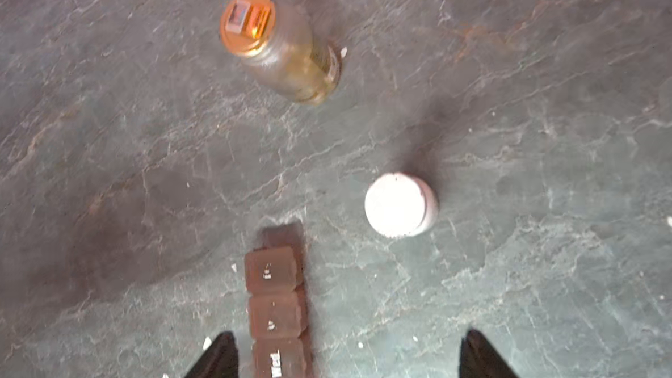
the brown pill box @ <272, 267> left/right of gripper: Left.
forward reach from the jaw tips to the brown pill box @ <272, 267>: 0.143 m.
